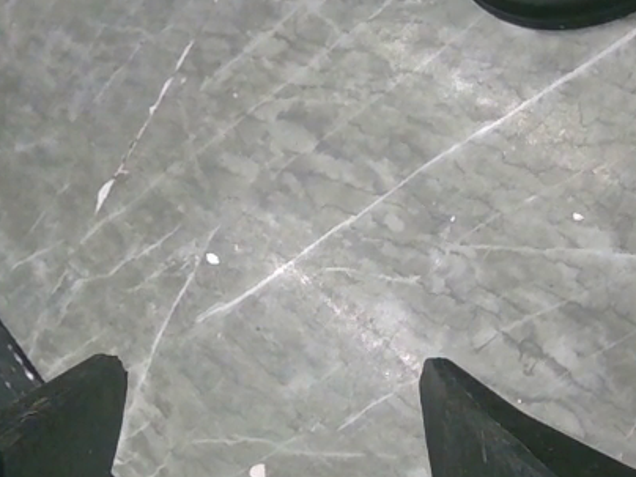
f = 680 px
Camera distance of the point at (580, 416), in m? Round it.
0.25 m
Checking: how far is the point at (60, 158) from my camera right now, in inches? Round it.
16 in
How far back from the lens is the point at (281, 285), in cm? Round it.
32 cm
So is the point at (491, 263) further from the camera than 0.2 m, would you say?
Yes
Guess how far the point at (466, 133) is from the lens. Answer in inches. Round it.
11 in
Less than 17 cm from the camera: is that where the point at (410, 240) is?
No
